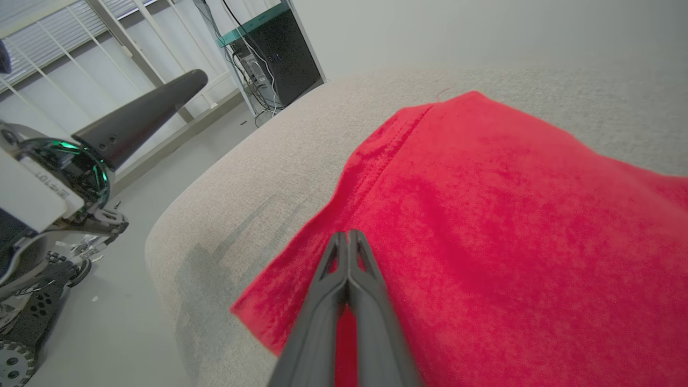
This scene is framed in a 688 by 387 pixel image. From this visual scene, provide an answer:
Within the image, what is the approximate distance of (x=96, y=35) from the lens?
155.0 centimetres

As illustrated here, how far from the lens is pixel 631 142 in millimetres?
143

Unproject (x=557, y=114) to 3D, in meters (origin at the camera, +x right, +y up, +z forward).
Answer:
(0.154, 0.071, 0.184)

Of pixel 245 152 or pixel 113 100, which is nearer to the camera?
pixel 245 152

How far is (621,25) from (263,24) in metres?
1.517

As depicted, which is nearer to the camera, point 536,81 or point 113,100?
point 536,81

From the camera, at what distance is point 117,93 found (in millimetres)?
1752

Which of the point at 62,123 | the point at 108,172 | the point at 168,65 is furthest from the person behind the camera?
the point at 168,65

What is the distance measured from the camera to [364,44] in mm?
796

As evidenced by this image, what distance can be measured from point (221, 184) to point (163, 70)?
2116mm

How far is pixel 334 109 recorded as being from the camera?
15.37 inches

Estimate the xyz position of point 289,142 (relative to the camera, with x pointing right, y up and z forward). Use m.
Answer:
(-0.071, 0.098, 0.366)

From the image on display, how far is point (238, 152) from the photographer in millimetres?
449

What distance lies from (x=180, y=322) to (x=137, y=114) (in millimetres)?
168

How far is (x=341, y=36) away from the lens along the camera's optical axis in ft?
2.730

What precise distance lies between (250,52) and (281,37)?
0.672ft

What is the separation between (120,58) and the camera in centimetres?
170.9

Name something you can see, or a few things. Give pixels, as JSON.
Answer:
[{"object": "red garment", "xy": [511, 203]}]
